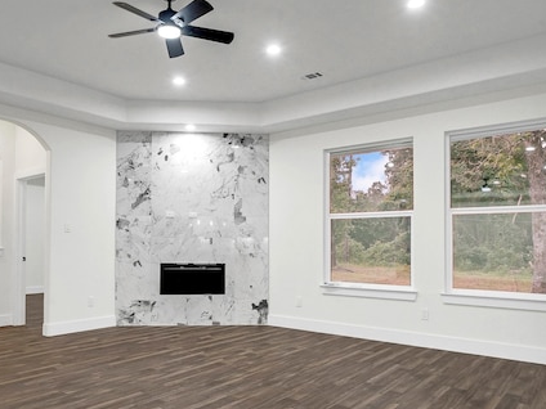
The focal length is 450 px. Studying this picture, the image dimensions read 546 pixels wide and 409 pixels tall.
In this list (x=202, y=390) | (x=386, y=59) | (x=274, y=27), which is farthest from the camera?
(x=386, y=59)

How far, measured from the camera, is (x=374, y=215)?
598cm

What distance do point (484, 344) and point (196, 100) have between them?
15.1 feet

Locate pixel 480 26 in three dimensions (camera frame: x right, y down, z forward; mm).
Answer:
(1828, -1571, 4315)

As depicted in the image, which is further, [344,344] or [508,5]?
[344,344]

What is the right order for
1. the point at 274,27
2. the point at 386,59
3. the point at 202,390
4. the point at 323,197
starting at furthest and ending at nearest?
the point at 323,197 → the point at 386,59 → the point at 274,27 → the point at 202,390

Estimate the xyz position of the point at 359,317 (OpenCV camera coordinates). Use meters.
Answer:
(1.09, 1.45, 5.79)

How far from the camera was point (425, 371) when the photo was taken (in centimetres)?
425

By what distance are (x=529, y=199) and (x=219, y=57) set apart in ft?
11.8

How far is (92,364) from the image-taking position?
162 inches

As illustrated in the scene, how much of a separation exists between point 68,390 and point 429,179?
4.41 metres

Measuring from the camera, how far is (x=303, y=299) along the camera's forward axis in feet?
20.6

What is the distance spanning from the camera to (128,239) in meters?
6.29

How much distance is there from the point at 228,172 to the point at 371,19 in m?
3.14

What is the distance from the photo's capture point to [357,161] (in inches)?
244

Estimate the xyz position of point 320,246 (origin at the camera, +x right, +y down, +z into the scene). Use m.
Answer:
(0.63, 0.58, 6.23)

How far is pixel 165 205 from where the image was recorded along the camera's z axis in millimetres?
6423

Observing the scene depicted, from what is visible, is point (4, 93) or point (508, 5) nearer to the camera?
point (508, 5)

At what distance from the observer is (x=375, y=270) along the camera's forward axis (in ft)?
19.3

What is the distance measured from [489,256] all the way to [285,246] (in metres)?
2.58

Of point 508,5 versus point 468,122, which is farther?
point 468,122

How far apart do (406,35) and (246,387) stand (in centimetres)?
349

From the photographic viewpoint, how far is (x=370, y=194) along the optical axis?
6.07 meters
